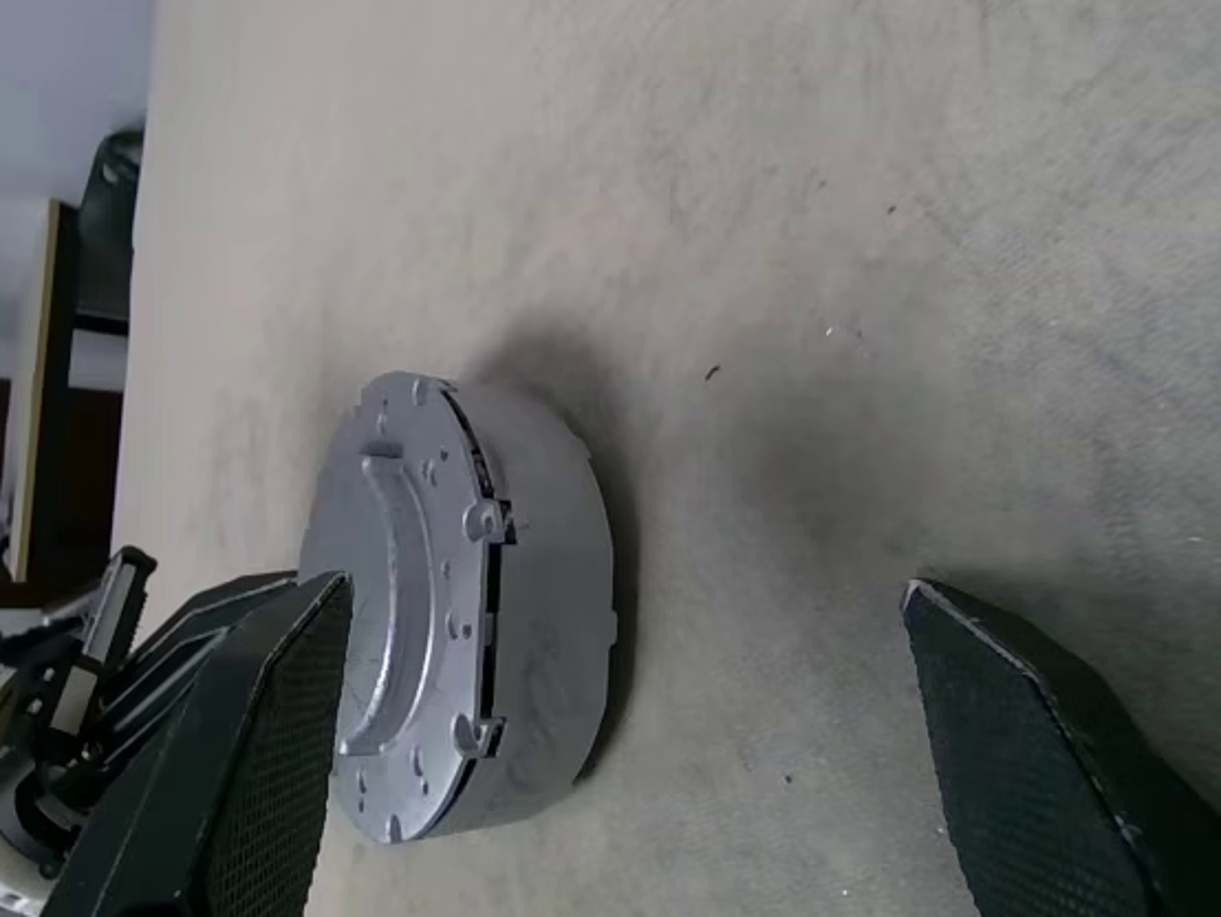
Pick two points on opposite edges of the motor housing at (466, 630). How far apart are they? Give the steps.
True span ≈ 7.4 cm
Opposite edges: (428, 378), (496, 825)
Span in the image = √((496 - 428)² + (825 - 378)²) = 452 px
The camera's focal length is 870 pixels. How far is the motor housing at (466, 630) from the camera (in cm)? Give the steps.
Distance from the camera = focal length · true span / span in the image = 870 · 7.4 / 452 = 14.2 cm
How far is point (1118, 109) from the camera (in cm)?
8.5
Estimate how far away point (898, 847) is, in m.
0.098
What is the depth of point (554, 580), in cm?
13.3
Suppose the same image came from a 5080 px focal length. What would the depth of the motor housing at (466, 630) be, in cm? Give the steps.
Distance from the camera = focal length · true span / span in the image = 5080 · 7.4 / 452 = 83.2 cm
